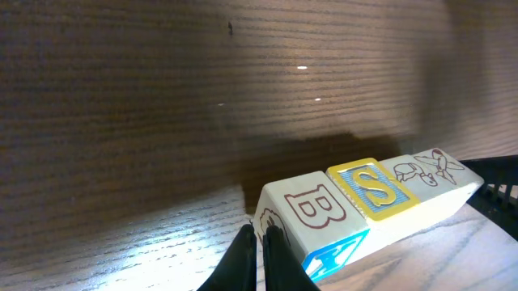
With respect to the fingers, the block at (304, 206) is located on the right.
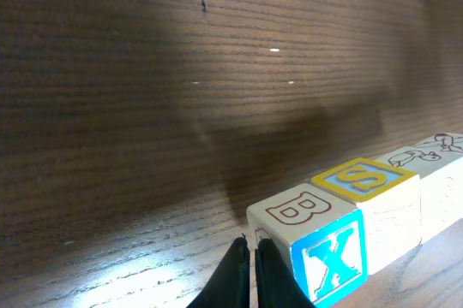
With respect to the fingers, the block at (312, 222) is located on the right.
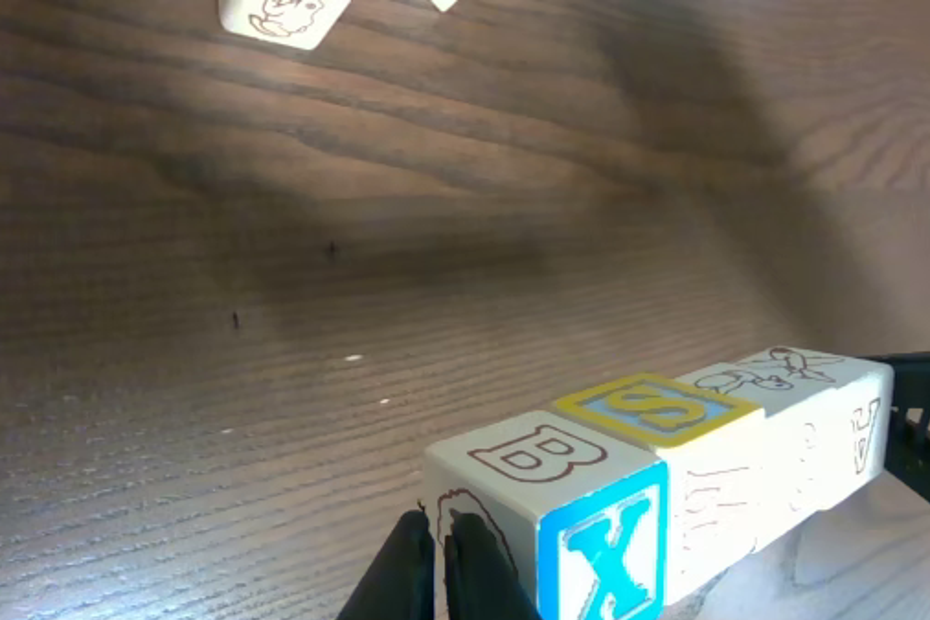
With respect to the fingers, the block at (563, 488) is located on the right.
